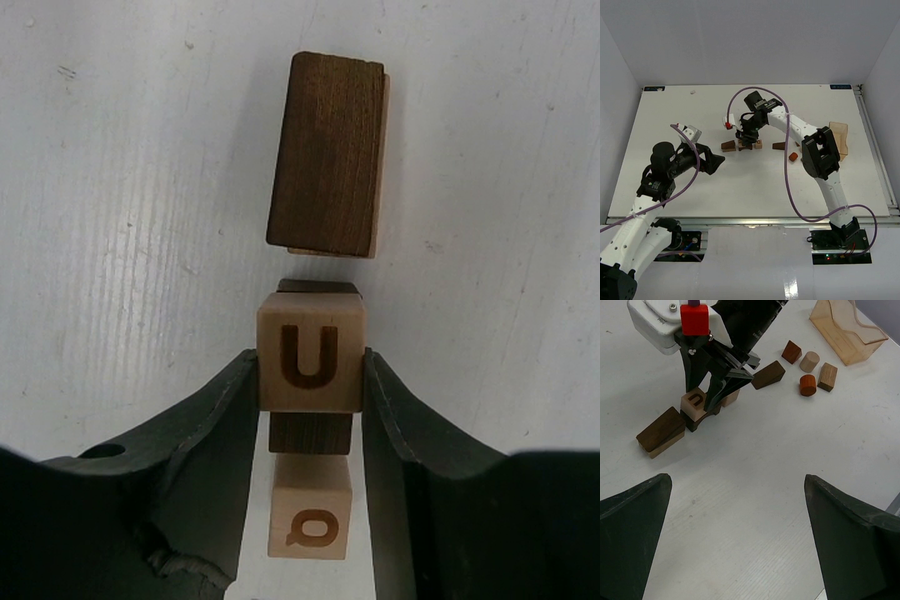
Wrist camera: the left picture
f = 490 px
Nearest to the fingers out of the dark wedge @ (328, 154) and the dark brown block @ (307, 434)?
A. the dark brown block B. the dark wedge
A
